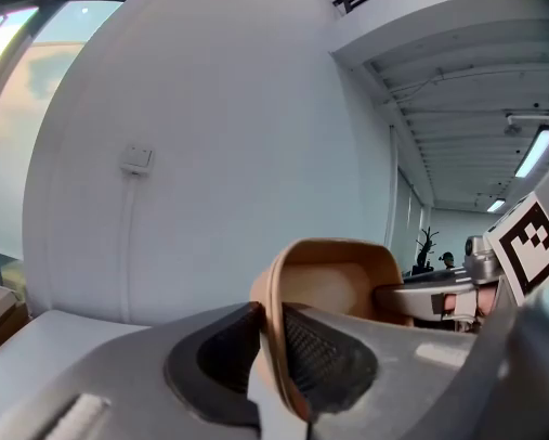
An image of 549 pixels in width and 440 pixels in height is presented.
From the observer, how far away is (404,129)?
4.755 ft

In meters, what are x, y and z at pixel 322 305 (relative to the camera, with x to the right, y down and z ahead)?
(0.047, 0.082, 0.145)

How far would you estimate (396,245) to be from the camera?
2.193m

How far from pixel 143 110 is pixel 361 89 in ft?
5.014

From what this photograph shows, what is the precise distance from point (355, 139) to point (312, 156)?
0.505 m

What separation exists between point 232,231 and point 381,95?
5.586 ft

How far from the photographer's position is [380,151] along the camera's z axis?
1.276 metres

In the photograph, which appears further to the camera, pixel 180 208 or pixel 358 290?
pixel 180 208

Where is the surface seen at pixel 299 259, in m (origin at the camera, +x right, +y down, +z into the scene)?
(0.022, 0.035, 0.141)

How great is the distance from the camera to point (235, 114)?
20.67 inches

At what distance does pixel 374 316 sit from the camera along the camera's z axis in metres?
0.157

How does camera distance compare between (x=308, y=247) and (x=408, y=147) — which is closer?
(x=308, y=247)

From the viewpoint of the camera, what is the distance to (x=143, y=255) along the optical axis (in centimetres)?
39.7

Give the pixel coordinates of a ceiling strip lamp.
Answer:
[535,151]

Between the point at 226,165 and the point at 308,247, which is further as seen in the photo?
the point at 226,165

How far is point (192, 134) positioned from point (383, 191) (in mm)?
1544

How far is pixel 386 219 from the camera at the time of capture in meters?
1.427

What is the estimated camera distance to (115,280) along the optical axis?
1.126 feet
